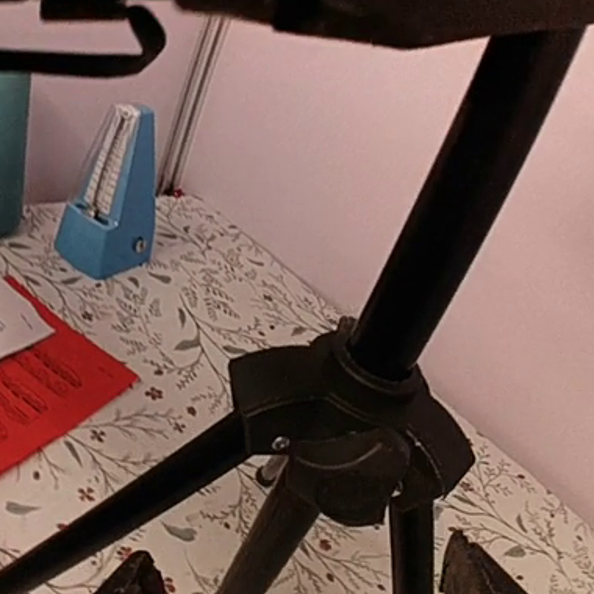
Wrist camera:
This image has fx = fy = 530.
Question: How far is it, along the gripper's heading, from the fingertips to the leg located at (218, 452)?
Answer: 4.1cm

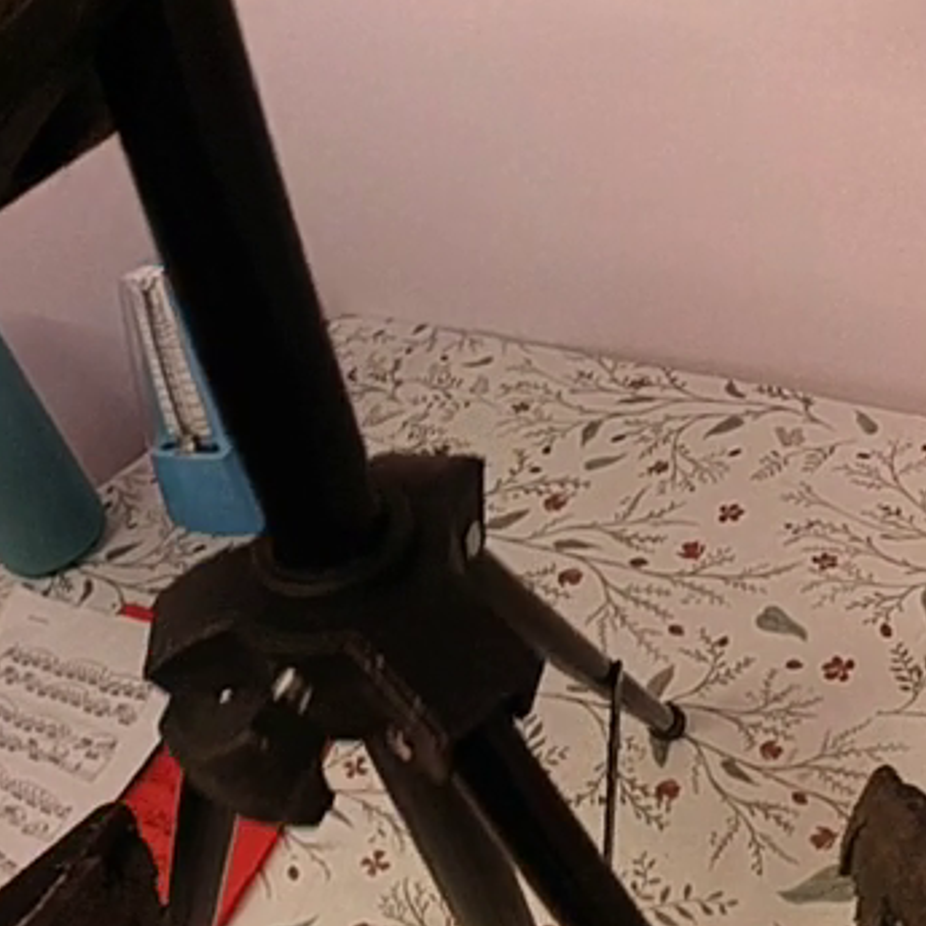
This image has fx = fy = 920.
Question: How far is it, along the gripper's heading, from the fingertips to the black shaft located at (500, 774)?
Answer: 3.0cm

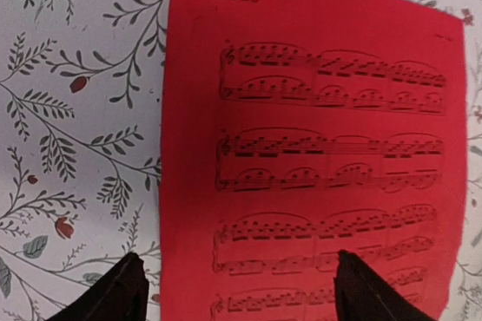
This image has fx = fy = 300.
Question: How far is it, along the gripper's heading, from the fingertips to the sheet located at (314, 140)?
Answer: 7.4cm

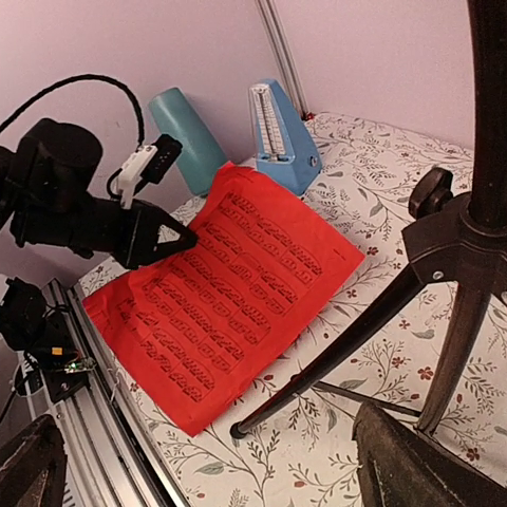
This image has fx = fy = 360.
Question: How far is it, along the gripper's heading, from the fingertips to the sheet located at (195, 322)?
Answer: 28.4cm

